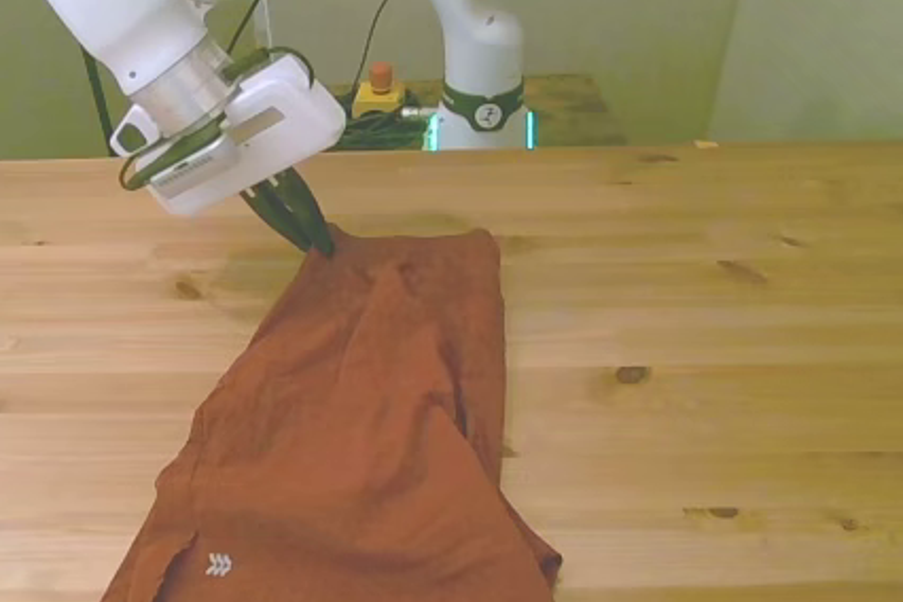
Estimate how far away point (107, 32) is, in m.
0.638
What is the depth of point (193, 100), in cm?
66.6
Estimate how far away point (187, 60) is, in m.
0.658
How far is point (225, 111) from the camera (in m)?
0.686
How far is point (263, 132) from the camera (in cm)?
68.9
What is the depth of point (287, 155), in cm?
69.7
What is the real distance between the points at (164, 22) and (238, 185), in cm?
15.6
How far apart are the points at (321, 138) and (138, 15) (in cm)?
16.8
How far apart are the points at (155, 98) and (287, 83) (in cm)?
10.5
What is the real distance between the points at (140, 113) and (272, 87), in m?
0.113
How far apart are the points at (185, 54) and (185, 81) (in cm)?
2.8
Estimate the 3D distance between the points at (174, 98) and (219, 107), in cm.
4.0
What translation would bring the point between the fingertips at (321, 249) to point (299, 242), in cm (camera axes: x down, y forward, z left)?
-0.6, -1.3, 1.9
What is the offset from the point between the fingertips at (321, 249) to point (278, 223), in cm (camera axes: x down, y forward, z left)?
-2.4, -2.0, 3.7
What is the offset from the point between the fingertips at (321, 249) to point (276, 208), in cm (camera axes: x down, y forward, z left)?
-3.7, -2.8, 3.8
